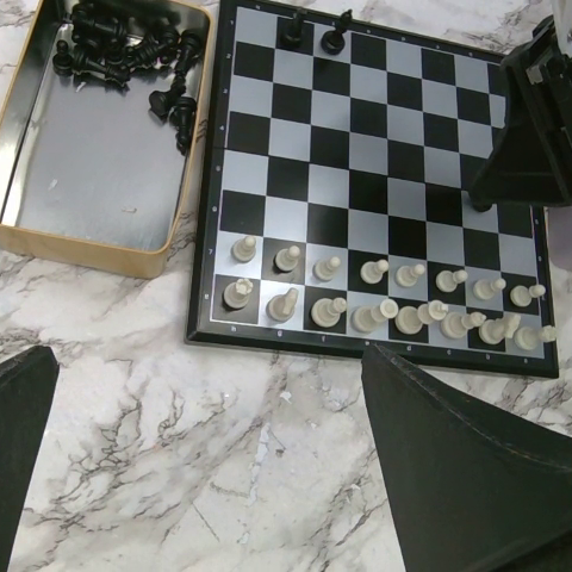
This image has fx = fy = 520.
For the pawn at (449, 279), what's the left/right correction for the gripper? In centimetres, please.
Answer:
right 17 centimetres
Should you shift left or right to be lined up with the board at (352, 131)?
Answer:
right
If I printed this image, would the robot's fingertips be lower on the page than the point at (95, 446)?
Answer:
no
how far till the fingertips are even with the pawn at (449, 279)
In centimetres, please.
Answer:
17 centimetres
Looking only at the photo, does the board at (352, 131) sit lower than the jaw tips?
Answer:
no
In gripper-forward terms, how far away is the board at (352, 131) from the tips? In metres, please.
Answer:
0.27 metres
